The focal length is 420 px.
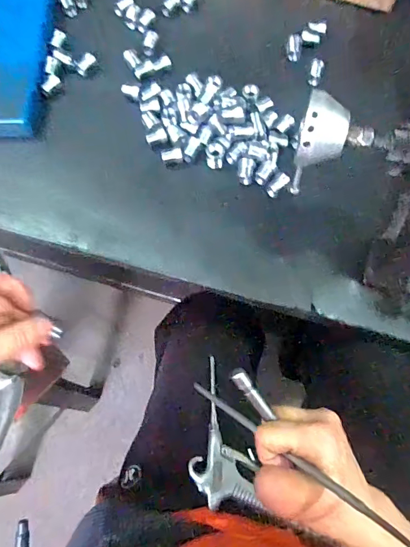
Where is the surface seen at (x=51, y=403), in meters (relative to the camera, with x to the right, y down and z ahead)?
(-0.330, 0.280, 0.908)

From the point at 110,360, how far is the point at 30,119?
626 mm

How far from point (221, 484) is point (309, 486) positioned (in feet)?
0.634

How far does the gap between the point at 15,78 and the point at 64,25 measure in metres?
0.114

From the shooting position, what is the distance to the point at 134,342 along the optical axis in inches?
40.49

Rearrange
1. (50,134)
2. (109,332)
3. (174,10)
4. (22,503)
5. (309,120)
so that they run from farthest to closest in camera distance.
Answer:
(109,332), (22,503), (174,10), (50,134), (309,120)

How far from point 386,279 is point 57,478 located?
2.560 ft

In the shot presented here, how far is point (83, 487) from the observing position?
35.15 inches

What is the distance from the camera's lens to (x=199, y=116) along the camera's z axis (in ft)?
1.594

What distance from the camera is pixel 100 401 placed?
0.971 m

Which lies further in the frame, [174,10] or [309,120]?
[174,10]

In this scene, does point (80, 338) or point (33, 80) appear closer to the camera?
point (33, 80)

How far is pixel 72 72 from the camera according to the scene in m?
0.536

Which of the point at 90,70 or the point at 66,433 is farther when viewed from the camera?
the point at 66,433

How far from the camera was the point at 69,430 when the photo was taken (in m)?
0.919

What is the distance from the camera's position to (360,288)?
45.1 cm

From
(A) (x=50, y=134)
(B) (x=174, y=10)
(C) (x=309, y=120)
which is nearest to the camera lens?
(C) (x=309, y=120)

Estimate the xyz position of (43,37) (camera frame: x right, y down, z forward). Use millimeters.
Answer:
(-208, -304, 540)

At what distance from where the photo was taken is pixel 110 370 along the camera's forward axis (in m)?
0.996

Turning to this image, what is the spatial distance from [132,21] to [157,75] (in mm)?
106

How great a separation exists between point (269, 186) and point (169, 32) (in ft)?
0.918

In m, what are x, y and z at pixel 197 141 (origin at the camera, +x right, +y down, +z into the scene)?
(-0.009, -0.152, 0.484)

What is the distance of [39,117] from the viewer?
523 millimetres
